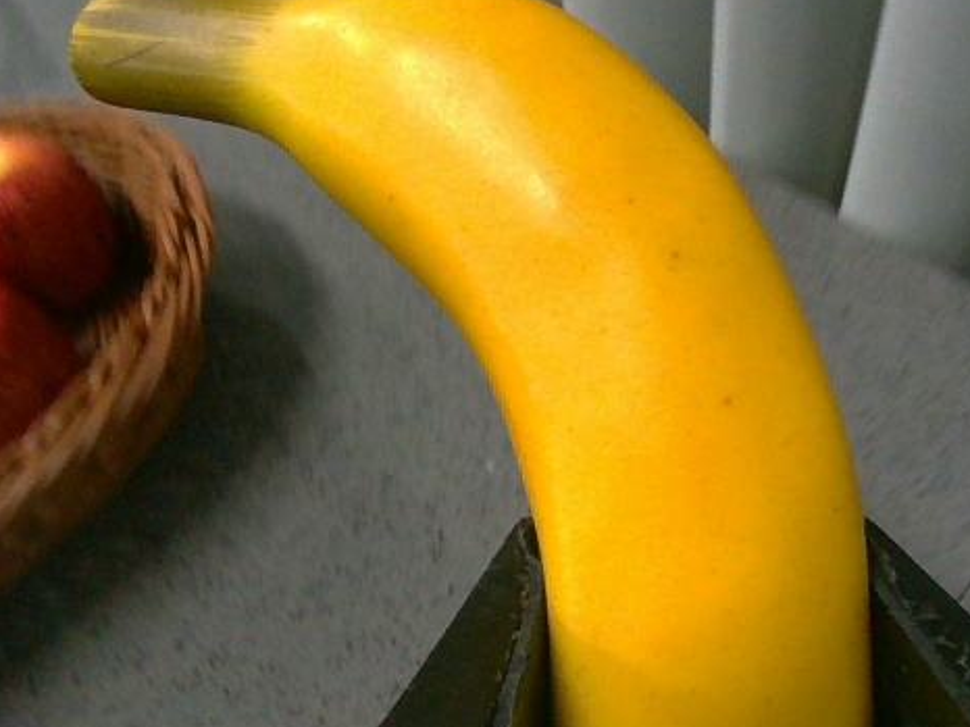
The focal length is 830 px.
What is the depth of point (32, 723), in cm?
25.6
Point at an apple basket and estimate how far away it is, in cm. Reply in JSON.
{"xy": [23, 498], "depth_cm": 25.8}
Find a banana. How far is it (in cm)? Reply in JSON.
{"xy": [508, 155], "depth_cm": 8.3}
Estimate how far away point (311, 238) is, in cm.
37.7
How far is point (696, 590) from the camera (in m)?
0.072
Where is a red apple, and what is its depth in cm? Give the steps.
Location: (19, 215)
Edges: (23, 132), (23, 290)
Apparent size = 290 - 132 = 158 px
True size ≈ 6.4 cm
Depth = focal length × true size / apparent size = 830 × 6.4 / 158 = 33.6 cm
